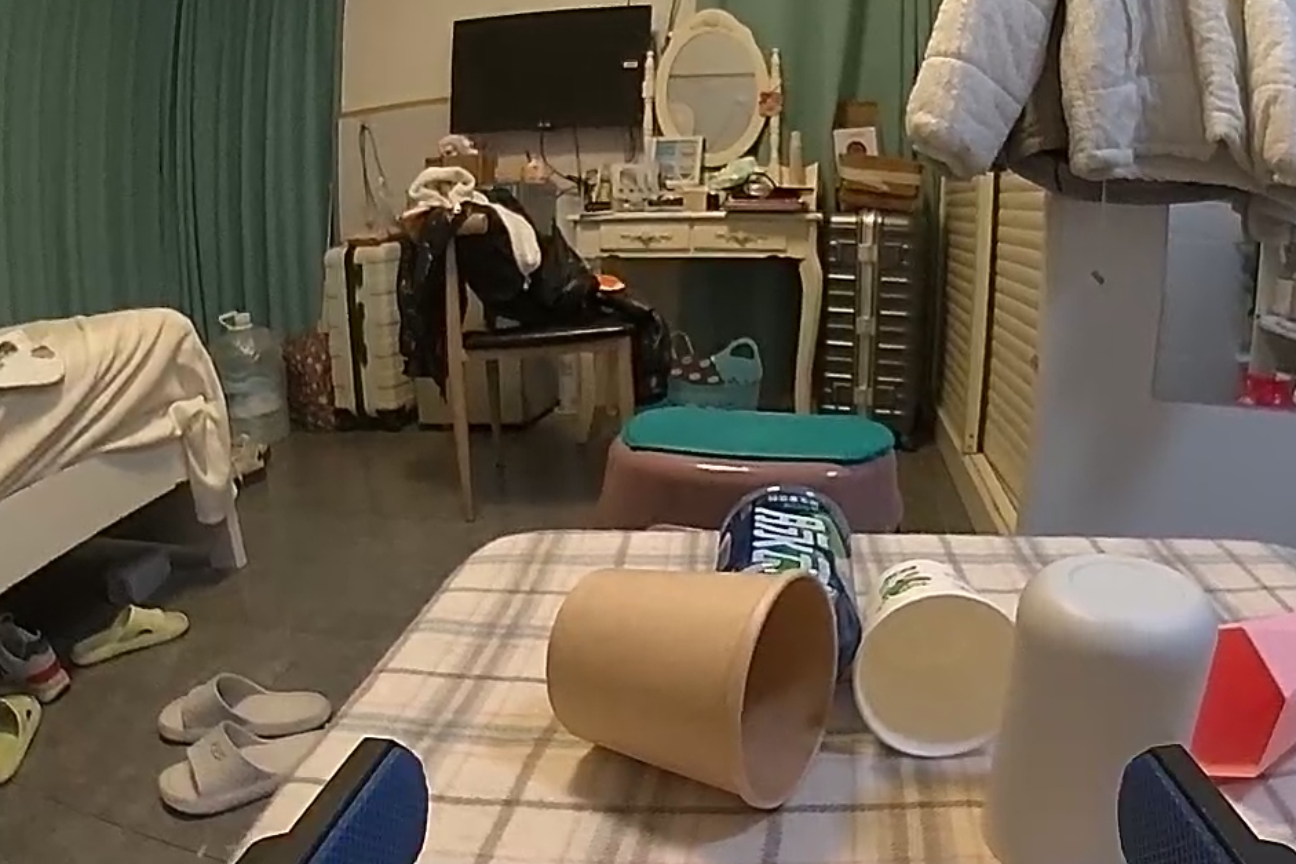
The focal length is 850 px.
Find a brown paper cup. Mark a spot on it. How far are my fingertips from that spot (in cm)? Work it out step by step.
Where the fingertips would meet: at (768, 729), depth ≈ 13.1 cm
Brown paper cup: at (698, 674), depth ≈ 27.9 cm
Ahead = object depth - fingertip depth = 27.9 - 13.1 = 14.8 cm
Right of the fingertips ≈ -2.3 cm
Down from the fingertips ≈ 2.1 cm
Total distance = √(ahead² + right² + down²) = √(14.8² + (-2.3)² + 2.1²) = 15.1 cm
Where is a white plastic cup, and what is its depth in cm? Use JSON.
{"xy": [1112, 637], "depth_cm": 23.7}
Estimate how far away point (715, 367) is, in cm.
220.1
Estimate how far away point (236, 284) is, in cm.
302.2
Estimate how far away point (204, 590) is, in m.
1.532
